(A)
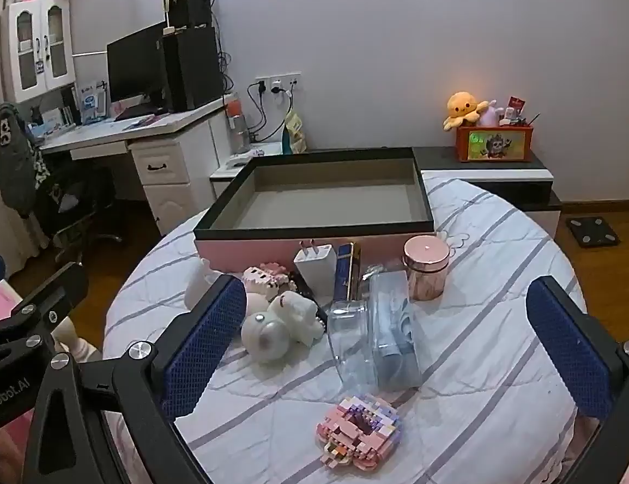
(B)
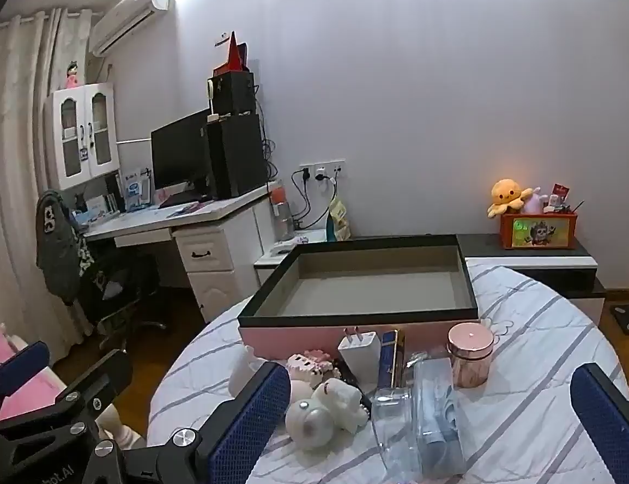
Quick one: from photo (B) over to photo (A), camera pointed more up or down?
down

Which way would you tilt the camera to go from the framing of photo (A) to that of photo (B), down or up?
up

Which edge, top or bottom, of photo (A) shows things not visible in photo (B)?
bottom

